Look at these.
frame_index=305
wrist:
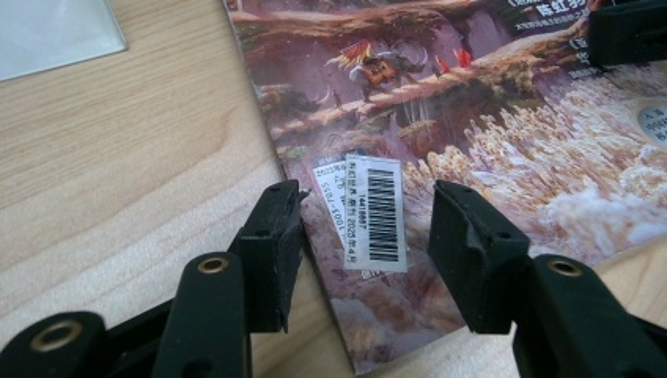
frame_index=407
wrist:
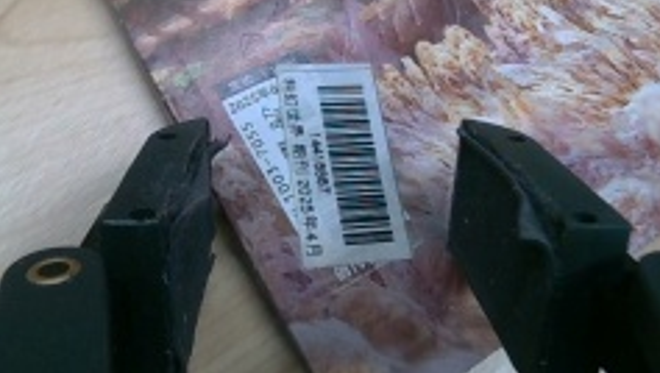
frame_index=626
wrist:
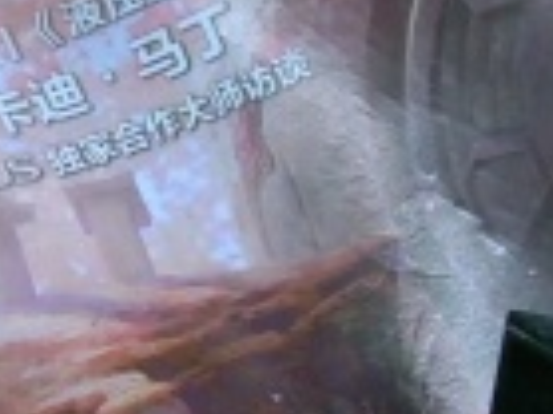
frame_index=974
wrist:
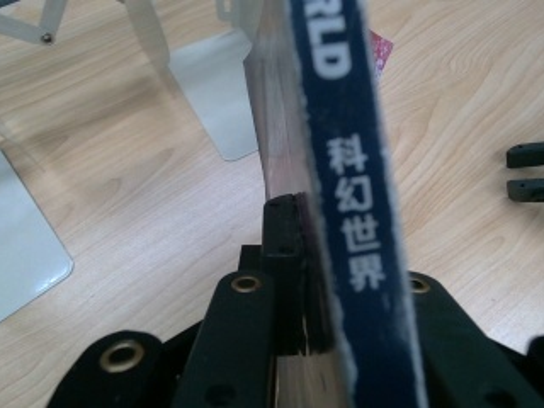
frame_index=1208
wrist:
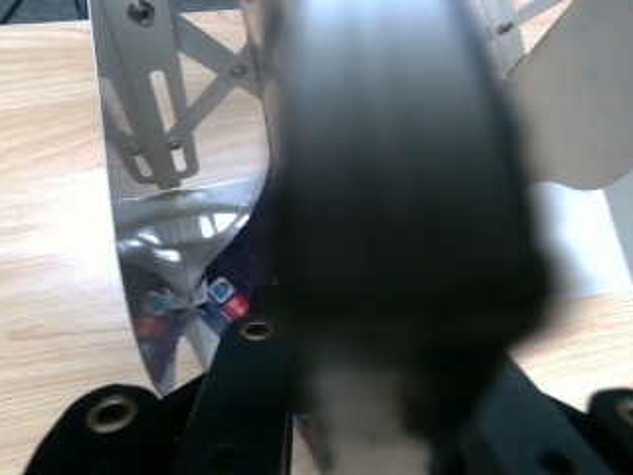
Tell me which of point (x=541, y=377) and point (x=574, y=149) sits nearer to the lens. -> point (x=574, y=149)
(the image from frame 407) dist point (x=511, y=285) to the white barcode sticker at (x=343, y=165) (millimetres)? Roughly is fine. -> 32
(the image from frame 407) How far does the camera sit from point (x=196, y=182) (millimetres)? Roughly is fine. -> 83
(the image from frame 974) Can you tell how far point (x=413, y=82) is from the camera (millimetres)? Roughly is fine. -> 364
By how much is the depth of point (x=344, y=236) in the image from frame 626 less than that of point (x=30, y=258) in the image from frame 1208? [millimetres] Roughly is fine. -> 155
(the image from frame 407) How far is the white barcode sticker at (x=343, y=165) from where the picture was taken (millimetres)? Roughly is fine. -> 100
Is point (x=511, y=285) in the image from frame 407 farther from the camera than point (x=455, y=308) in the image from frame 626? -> nope
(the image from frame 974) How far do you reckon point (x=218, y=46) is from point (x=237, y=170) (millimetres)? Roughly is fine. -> 139
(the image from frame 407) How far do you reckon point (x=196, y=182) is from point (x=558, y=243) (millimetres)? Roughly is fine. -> 46
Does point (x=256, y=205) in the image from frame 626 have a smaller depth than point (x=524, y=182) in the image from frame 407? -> nope
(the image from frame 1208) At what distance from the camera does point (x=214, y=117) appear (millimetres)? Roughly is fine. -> 314
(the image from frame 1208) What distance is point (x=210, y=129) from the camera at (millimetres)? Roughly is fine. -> 310
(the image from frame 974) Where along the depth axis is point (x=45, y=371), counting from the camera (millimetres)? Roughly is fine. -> 248
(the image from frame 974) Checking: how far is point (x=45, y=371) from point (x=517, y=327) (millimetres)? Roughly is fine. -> 343
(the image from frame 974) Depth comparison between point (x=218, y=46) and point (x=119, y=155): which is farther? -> point (x=218, y=46)
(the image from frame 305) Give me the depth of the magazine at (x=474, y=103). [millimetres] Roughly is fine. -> 131
